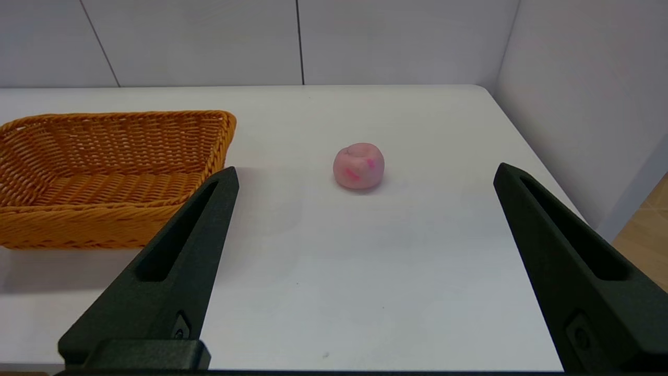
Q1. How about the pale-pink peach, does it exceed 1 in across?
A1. yep

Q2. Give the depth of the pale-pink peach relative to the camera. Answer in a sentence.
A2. Its depth is about 15.5 in.

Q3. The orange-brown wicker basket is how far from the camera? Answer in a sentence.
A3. I'd say 18.1 in.

